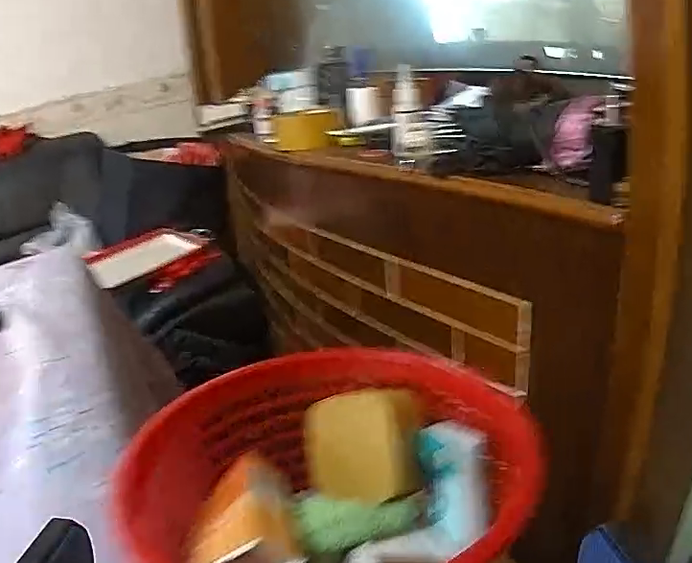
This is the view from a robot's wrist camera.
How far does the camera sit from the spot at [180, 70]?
184.4 cm

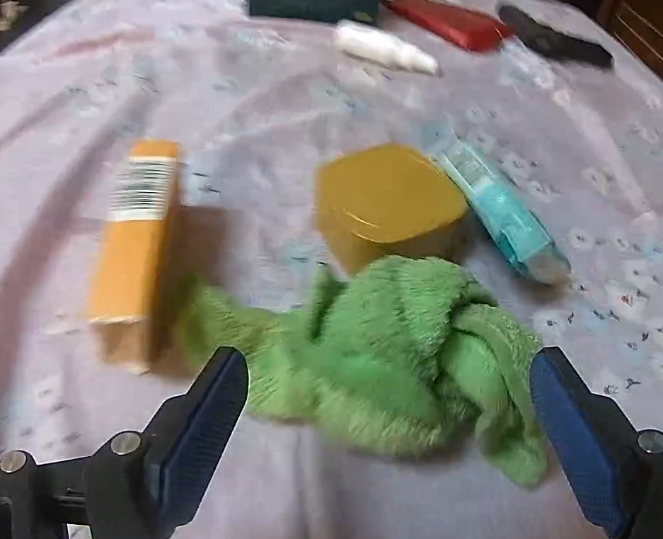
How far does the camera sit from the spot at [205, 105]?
30.9 cm

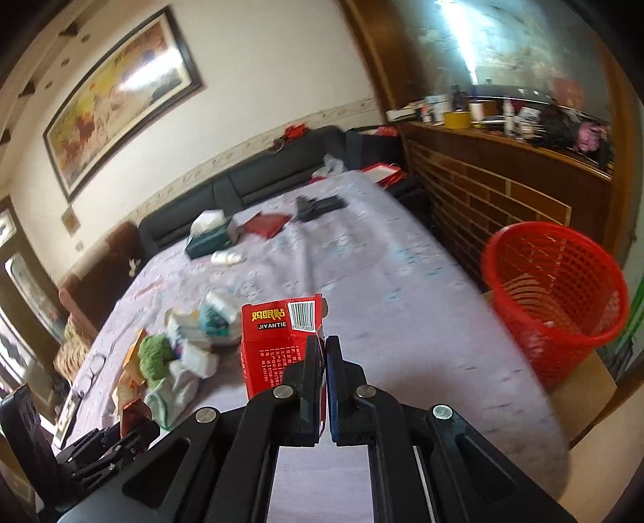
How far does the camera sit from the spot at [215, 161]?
164.2 cm

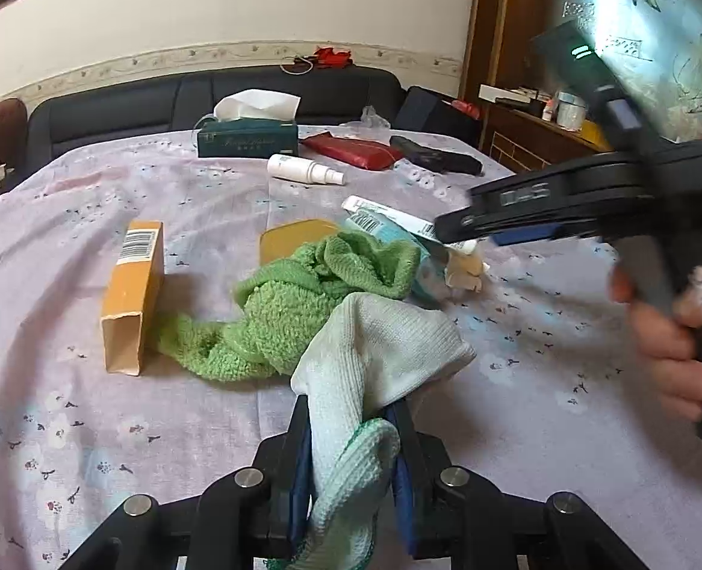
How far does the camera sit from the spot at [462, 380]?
19.9 cm

